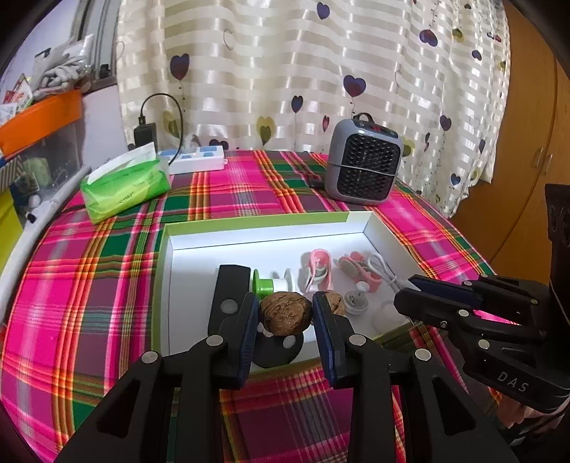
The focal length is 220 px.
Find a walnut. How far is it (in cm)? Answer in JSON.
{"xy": [285, 313], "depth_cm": 10.8}
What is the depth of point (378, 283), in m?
0.199
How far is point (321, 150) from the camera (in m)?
0.563
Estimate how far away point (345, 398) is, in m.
0.129
